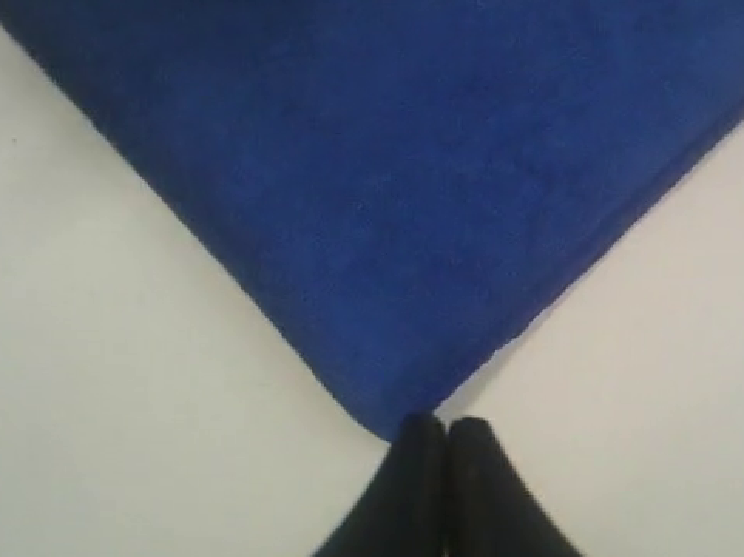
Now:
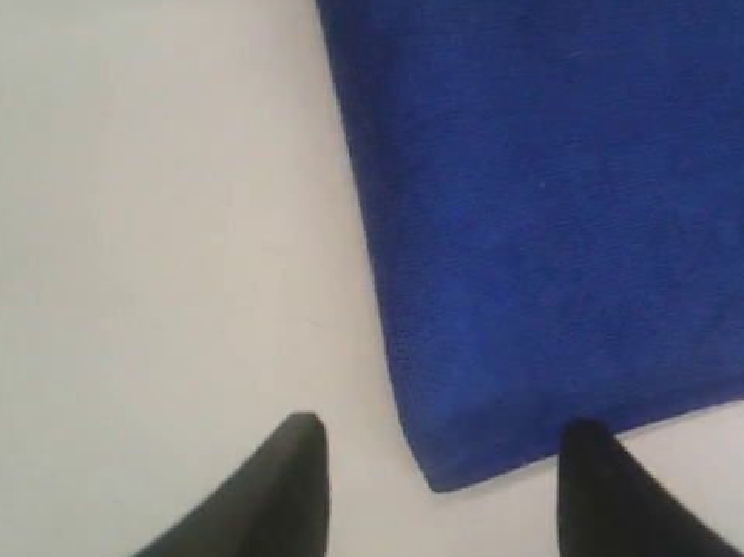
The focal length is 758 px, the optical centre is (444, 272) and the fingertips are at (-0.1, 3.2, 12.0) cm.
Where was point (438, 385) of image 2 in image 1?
[362, 374]
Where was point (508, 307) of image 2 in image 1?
[383, 298]
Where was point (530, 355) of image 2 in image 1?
[419, 322]
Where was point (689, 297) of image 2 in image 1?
[505, 223]
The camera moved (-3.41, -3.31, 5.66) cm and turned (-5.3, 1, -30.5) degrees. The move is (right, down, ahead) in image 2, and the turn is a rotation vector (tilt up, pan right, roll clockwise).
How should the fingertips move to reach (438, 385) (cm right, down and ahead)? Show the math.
Same point in image 1: (362, 374)
Lens distortion: small
Corrected for the turn = (362, 374) rotated by (5.3, -1, 30.5) degrees = (327, 248)
Shift in y = 248 - 385 = -137 px
Pixels from centre = 248 - 272 = -24 px
Depth = (focal length * move down - pixels from centre * move ahead) / shift = (758 * (-3.31) - (-24) * 5.66) / (-137) = (-2508.98 - (-135.84)) / (-137) = -2373.14 / (-137) = 17.3 cm
Right of the camera = (x - centre x) * depth / focal length = (438 - 444) * 17.3 / 758 = -0.1 cm
Down from the camera = (y - centre y) * depth / focal length = (385 - 272) * 17.3 / 758 = 2.6 cm
From the fingertips = (right, down, depth) - fingertips = (-0.1, 2.6, 17.3) - (-0.1, 3.2, 12.0) = (0.0, -0.6, 5.3) cm
Between the fingers? no
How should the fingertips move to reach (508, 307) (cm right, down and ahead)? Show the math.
Same point in image 1: (383, 298)
Lens distortion: small
Corrected for the turn = (383, 298) rotated by (5.3, -1, 30.5) degrees = (384, 193)
Shift in x = 384 - 508 = -124 px
Pixels from centre = 384 - 444 = -60 px
Depth = (focal length * move right - pixels from centre * move ahead) / shift = (758 * (-3.41) - (-60) * 5.66) / (-124) = (-2584.78 - (-339.6)) / (-124) = -2245.18 / (-124) = 18.1 cm
Right of the camera = (x - centre x) * depth / focal length = (508 - 444) * 18.1 / 758 = 1.5 cm
Down from the camera = (y - centre y) * depth / focal length = (307 - 272) * 18.1 / 758 = 0.8 cm
From the fingertips = (right, down, depth) - fingertips = (1.5, 0.8, 18.1) - (-0.1, 3.2, 12.0) = (1.6, -2.4, 6.1) cm
Between the fingers? no
